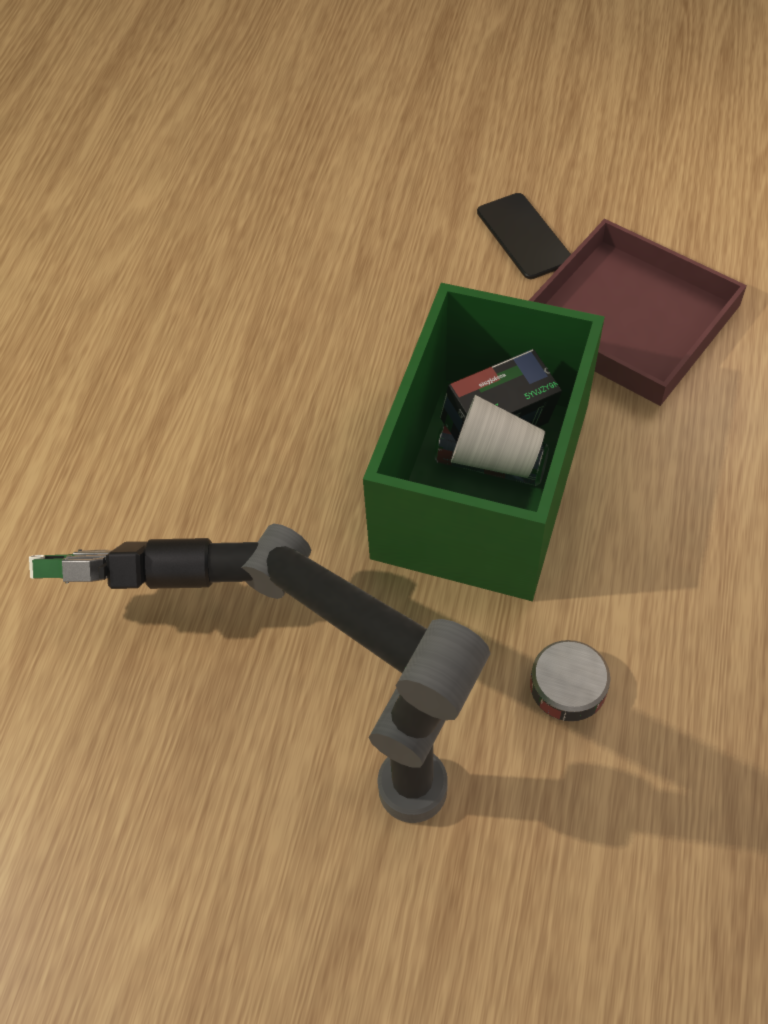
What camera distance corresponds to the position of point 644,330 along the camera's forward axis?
153.3 cm

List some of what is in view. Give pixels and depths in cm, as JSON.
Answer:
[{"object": "tray", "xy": [643, 306], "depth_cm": 155.7}, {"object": "can", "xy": [569, 680], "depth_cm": 122.5}]

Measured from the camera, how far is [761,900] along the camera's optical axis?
112.8cm

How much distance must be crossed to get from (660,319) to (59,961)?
1080 millimetres

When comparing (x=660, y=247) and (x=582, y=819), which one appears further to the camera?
(x=660, y=247)

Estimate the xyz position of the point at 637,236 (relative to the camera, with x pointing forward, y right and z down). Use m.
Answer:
(1.580, 0.354, -0.385)

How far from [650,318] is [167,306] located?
67.0 centimetres

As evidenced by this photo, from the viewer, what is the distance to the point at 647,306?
1.56m

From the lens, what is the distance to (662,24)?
1.90m

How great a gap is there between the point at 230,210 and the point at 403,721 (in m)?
0.98

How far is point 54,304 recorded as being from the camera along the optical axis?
5.253 feet

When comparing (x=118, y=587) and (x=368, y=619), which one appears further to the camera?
(x=118, y=587)

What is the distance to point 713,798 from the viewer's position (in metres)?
1.19

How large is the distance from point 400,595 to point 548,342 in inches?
14.06

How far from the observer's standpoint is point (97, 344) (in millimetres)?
1557

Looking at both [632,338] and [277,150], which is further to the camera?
[277,150]

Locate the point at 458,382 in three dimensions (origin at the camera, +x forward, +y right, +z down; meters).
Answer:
(1.331, 0.088, -0.152)

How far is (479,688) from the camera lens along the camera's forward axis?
1262mm
